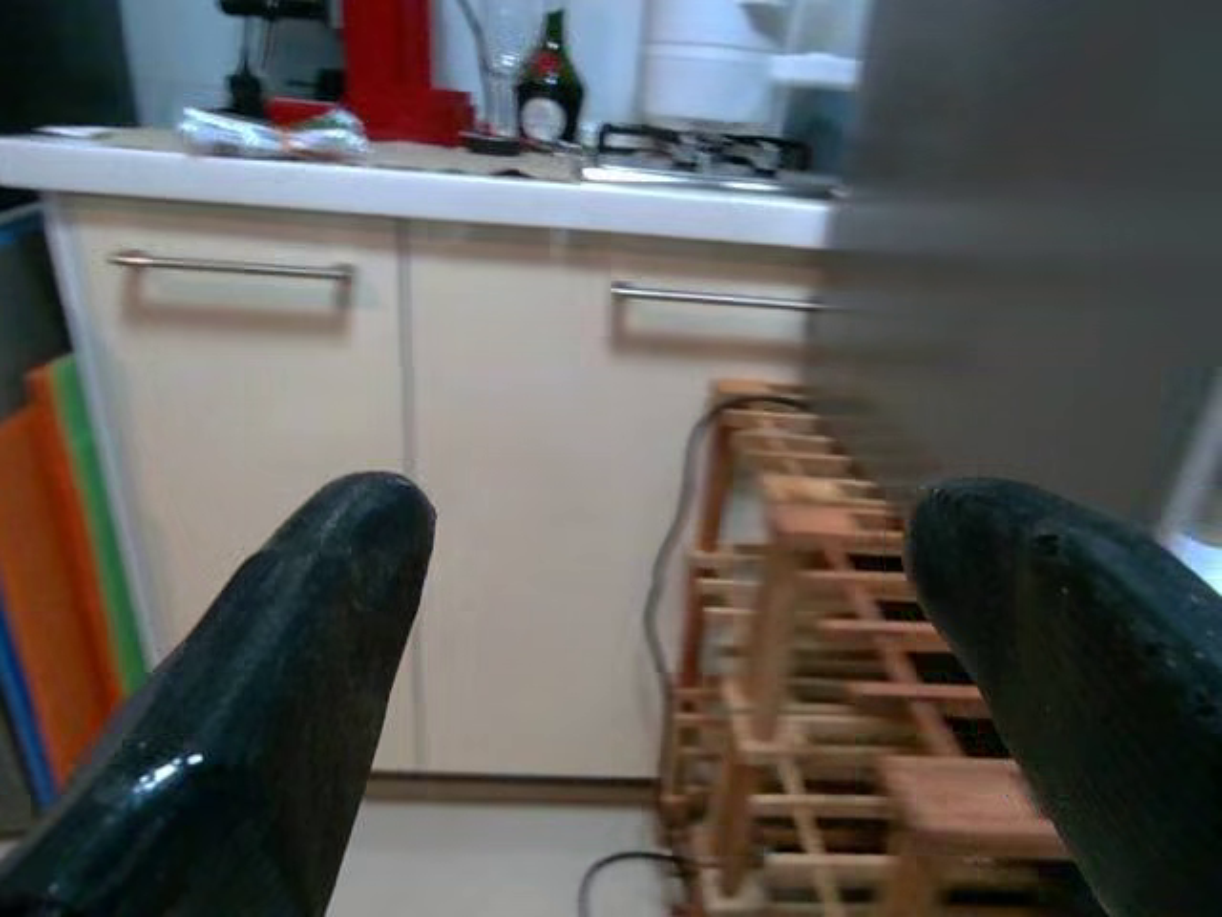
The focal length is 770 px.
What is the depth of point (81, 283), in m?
0.688
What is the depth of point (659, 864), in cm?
97.4
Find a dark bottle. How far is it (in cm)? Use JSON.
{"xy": [548, 90], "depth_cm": 103.9}
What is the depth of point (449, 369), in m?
0.731
